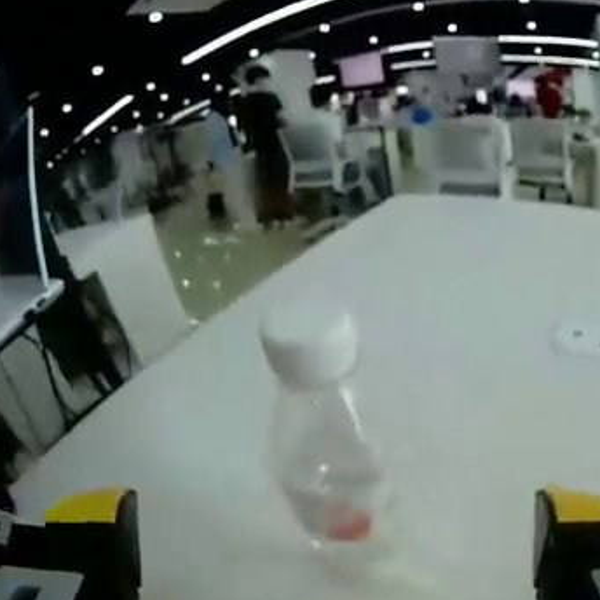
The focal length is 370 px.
* **lens-to-white power strip distance:** 13.6 inches
* **the white cap width (real):** 1.2 inches
